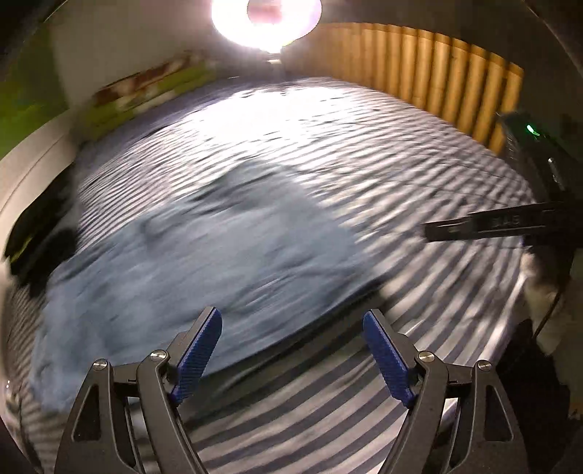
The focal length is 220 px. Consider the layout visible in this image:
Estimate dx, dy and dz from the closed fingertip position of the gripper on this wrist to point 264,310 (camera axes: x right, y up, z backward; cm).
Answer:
(-2.0, -1.2, -3.3)

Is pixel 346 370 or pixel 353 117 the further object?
pixel 353 117

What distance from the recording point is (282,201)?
0.231 metres

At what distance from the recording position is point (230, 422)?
0.113 m

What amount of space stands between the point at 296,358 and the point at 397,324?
0.259 ft

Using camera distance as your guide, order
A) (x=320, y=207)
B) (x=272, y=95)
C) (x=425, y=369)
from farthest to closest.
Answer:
(x=272, y=95), (x=320, y=207), (x=425, y=369)

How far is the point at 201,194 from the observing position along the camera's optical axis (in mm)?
256

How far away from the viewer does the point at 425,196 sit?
0.218 m

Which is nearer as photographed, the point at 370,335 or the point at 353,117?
the point at 370,335

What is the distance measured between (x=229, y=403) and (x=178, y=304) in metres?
0.094

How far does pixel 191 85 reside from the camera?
0.908 metres

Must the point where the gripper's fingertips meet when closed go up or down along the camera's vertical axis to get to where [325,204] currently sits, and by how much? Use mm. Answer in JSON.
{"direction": "up", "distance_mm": 79}

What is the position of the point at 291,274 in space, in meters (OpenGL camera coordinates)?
(0.000, -0.022, -0.179)

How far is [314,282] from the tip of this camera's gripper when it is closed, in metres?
0.047

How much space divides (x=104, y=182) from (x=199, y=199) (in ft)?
1.101

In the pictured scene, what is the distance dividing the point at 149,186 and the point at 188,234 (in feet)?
0.523

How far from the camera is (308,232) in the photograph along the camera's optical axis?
0.665 ft

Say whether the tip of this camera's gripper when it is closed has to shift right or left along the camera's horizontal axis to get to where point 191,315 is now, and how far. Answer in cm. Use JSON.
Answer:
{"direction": "left", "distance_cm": 8.1}

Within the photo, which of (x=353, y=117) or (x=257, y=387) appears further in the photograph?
(x=353, y=117)

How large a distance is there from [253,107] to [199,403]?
54.3 centimetres

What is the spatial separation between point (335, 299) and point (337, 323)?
0.019 meters

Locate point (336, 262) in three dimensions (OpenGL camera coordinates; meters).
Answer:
(0.037, -0.012, -0.181)

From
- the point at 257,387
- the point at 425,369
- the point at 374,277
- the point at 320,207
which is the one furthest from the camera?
the point at 320,207

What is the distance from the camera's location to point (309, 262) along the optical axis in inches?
7.24

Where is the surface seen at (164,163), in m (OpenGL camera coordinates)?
(-0.226, 0.149, -0.331)

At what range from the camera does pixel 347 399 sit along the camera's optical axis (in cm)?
11.7

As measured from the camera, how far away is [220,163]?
0.966 feet
